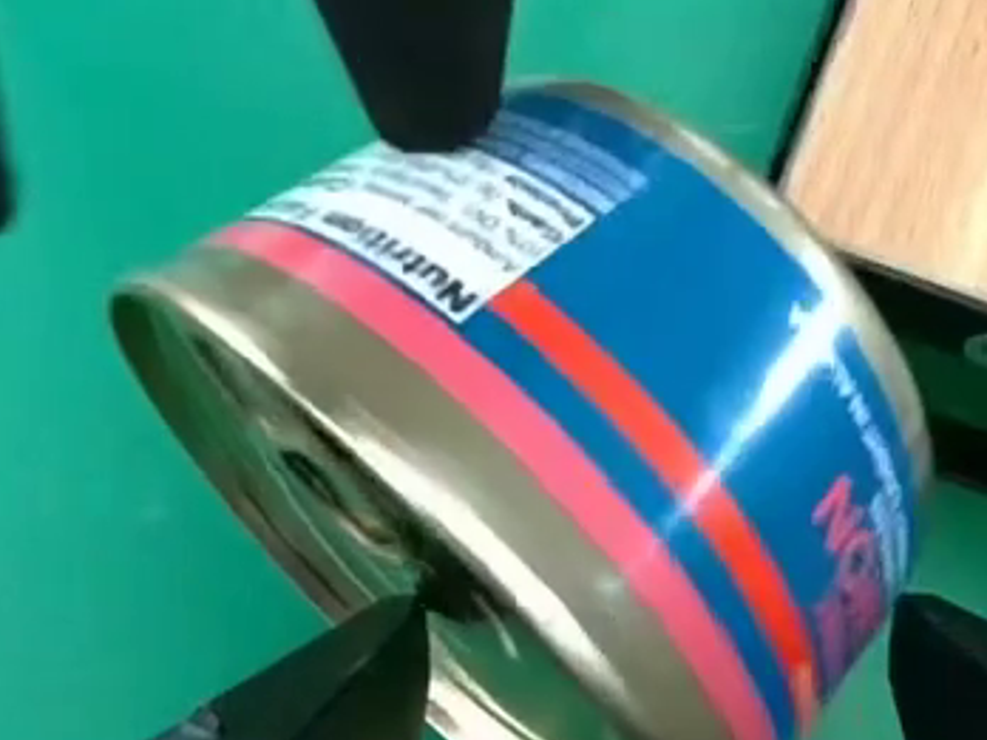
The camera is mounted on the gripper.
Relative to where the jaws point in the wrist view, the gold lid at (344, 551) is 0.4 cm up.
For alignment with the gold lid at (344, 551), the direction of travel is left.
